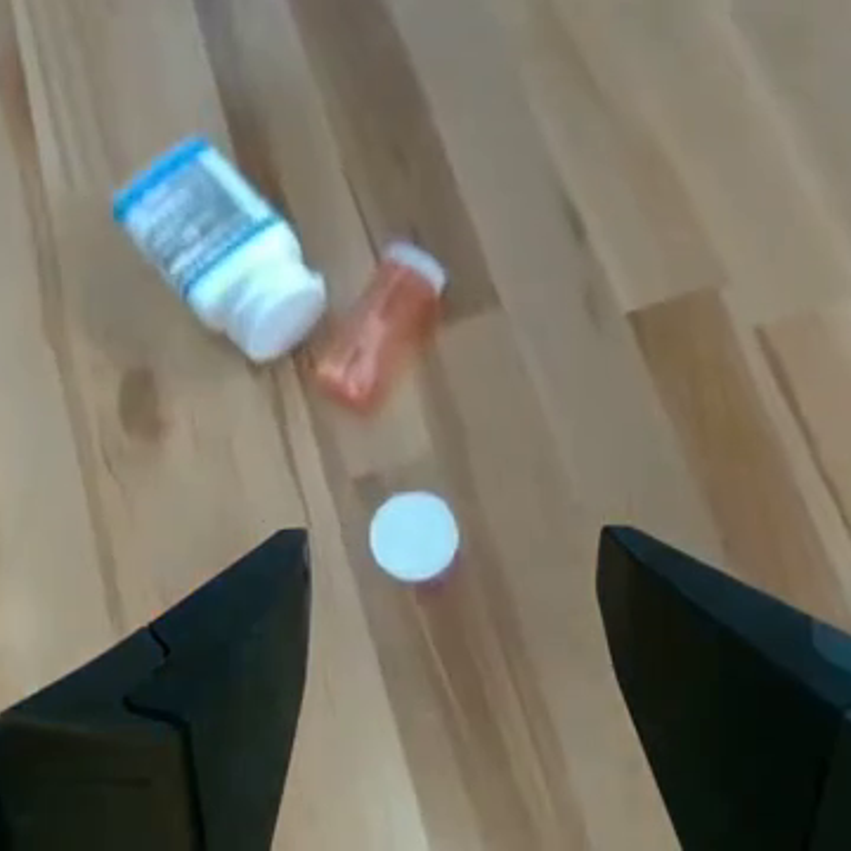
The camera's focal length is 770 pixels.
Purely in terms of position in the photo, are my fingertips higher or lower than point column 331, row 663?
Higher.
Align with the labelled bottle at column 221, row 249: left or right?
Left.
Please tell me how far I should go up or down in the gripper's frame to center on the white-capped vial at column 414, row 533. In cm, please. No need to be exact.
Down by 5 centimeters.
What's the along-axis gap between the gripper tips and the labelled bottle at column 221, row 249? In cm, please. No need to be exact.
20 centimeters.
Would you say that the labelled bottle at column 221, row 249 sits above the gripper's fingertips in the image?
Yes.
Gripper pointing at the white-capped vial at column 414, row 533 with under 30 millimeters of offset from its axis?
No.
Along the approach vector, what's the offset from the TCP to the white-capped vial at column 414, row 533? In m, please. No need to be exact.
0.11 meters.
